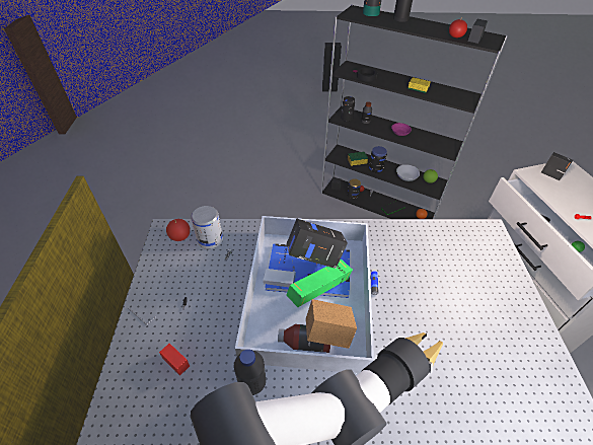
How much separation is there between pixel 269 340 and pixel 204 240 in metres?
0.341

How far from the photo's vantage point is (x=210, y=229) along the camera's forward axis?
3.458ft

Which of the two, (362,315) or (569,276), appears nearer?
(362,315)

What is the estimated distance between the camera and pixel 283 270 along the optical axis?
1045mm

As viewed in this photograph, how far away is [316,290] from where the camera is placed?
3.021 feet

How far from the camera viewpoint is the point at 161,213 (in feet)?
7.726

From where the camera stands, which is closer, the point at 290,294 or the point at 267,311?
the point at 290,294

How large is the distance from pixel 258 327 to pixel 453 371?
464 millimetres

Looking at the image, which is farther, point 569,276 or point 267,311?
point 569,276

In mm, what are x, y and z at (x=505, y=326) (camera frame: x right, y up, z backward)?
(521, -261, -956)

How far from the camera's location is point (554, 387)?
0.855 meters

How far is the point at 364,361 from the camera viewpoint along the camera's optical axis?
2.702 feet

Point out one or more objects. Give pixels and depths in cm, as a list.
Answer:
- box [317, 283]: 93.2 cm
- can [207, 227]: 104.4 cm

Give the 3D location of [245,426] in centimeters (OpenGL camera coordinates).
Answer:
(-6.7, -26.9, -50.8)

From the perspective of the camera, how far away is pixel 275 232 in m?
1.145

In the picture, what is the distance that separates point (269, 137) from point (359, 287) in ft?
6.851

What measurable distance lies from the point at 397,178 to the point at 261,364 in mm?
1630

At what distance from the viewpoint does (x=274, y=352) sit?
82.9cm
